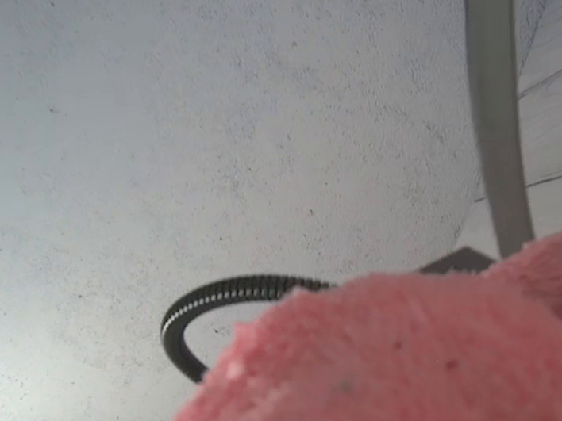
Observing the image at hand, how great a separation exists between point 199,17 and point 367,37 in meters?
0.196

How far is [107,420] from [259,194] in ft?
1.097

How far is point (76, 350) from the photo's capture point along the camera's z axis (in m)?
0.700

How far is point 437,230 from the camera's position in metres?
0.683

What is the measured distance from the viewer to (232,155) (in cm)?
69.7

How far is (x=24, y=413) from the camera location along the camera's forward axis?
27.65 inches

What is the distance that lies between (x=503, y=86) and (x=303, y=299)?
0.076 meters

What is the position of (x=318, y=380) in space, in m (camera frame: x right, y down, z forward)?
(0.004, 0.019, 0.061)

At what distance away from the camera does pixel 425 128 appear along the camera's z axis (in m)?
0.687

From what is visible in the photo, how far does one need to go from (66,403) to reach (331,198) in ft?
1.363

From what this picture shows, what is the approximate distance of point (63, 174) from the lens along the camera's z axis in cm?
70.4

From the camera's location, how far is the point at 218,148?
0.698 meters

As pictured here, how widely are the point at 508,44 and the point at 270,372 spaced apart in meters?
0.091

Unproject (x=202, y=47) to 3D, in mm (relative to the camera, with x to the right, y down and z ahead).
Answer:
(-84, -166, 701)

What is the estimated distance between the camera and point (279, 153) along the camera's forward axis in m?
0.694

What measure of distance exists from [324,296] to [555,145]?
69.9cm

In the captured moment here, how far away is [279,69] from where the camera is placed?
0.696 meters

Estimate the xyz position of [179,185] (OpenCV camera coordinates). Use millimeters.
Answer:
(-117, -21, 698)
